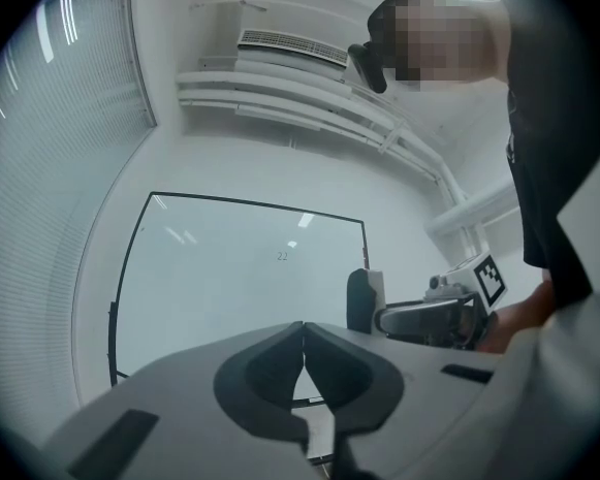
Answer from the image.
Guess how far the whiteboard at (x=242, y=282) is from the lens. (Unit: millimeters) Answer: 636 mm.
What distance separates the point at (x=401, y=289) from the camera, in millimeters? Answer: 1167 mm.
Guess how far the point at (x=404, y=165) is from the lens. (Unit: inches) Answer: 79.8 in.
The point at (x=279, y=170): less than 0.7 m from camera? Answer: Nope.
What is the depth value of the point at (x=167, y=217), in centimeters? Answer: 65.1 cm.
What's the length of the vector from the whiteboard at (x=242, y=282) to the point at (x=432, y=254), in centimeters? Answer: 193.8 cm.
